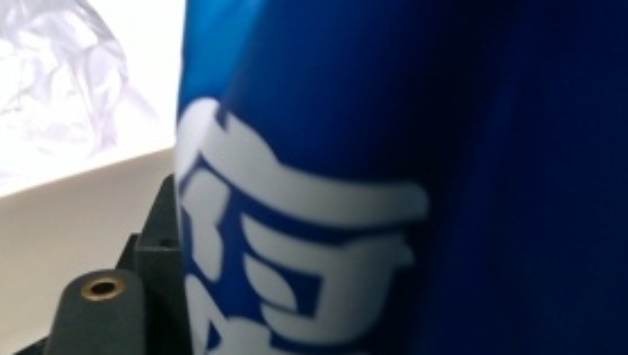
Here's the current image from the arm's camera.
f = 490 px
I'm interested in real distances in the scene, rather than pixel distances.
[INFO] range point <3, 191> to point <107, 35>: 12.3 cm.
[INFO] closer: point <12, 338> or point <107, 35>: Point <12, 338>.
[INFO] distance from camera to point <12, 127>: 21.3 cm.
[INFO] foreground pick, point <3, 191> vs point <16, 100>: Point <3, 191>.
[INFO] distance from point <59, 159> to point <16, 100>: 3.9 cm.
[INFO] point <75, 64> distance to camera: 23.4 cm.
